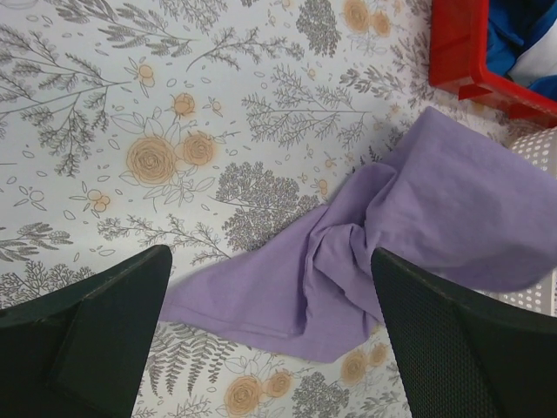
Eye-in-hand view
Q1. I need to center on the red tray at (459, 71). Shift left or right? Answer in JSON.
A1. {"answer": "right"}

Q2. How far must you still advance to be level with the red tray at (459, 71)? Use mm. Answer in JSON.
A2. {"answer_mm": 315}

